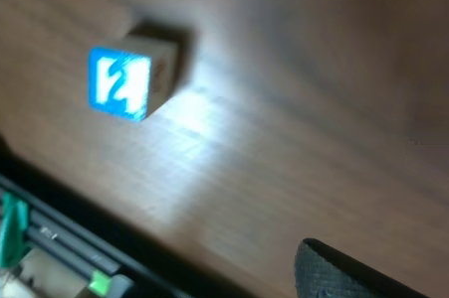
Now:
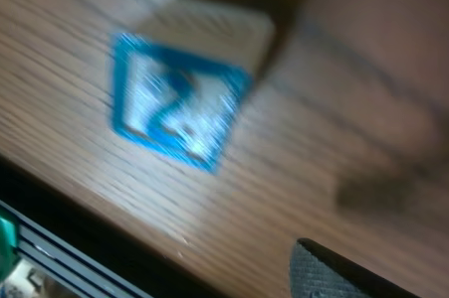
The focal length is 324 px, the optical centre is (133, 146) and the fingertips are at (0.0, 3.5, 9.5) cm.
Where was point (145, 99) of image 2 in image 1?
[103, 84]
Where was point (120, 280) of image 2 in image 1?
[107, 248]
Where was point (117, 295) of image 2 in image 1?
[102, 262]
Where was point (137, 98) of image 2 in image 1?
[100, 84]
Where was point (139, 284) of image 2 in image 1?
[120, 249]
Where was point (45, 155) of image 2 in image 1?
[52, 152]
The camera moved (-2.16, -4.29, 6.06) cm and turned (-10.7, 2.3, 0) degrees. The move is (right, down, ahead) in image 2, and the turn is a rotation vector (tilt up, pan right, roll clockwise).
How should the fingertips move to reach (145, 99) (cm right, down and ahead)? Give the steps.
Match in image 1: (103, 84)
Lens distortion: small
Corrected for the turn = (103, 84) rotated by (10.7, -2.3, 0) degrees = (88, 18)
Parallax in y = 18 - 99 = -81 px
Pixels from centre = 18 - 146 = -128 px
Depth = (focal length × move down - pixels from centre × move ahead) / parallax = (324 × (-4.29) - (-128) × 6.06) / (-81) = (-1389.96 - (-775.68)) / (-81) = -614.28 / (-81) = 7.6 cm
Right of the camera = (x - centre x) × depth / focal length = (145 - 133) × 7.6 / 324 = 0.3 cm
Down from the camera = (y - centre y) × depth / focal length = (99 - 146) × 7.6 / 324 = -1.1 cm
Offset = (right, down, depth) - fingertips = (0.3, -1.1, 7.6) - (0.0, 3.5, 9.5) = (0.3, -4.6, -1.9) cm
Would closing now pinch that exact spot? no
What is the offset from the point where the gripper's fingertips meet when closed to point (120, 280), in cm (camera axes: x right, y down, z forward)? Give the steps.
Match in image 1: (107, 248)
Lens distortion: small
Corrected for the turn = (107, 248) rotated by (10.7, -2.3, 0) degrees = (95, 185)
Parallax in y = 185 - 280 = -95 px
Pixels from centre = 185 - 146 = 39 px
Depth = (focal length × move down - pixels from centre × move ahead) / parallax = (324 × (-4.29) - 39 × 6.06) / (-95) = (-1389.96 - 236.34) / (-95) = -1626.3 / (-95) = 17.1 cm
Right of the camera = (x - centre x) × depth / focal length = (120 - 133) × 17.1 / 324 = -0.7 cm
Down from the camera = (y - centre y) × depth / focal length = (280 - 146) × 17.1 / 324 = 7.1 cm
Offset = (right, down, depth) - fingertips = (-0.7, 7.1, 17.1) - (0.0, 3.5, 9.5) = (-0.7, 3.6, 7.6) cm
Would closing now pinch that exact spot? no
